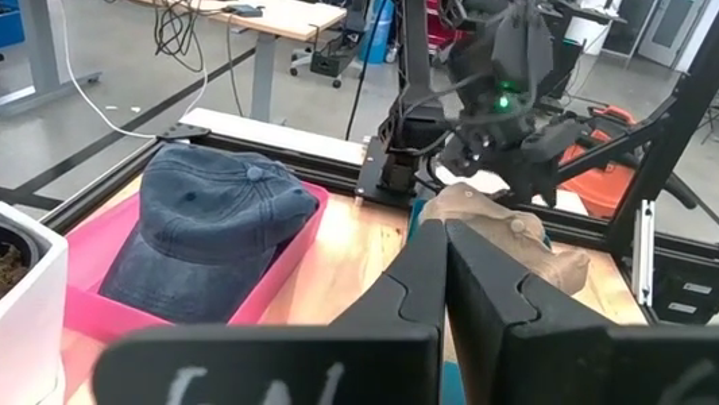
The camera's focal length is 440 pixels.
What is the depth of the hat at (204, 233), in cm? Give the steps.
True span ≈ 13.8 cm
Edges: (140, 209), (272, 260)
Span in pixels = √((272 − 140)² + (260 − 209)²) = 142 px
Distance from the camera = focal length × true span ÷ span in pixels = 440 × 13.8 ÷ 142 = 42.8 cm
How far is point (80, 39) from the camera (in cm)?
334.6
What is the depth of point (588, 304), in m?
0.591
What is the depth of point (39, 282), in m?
0.283
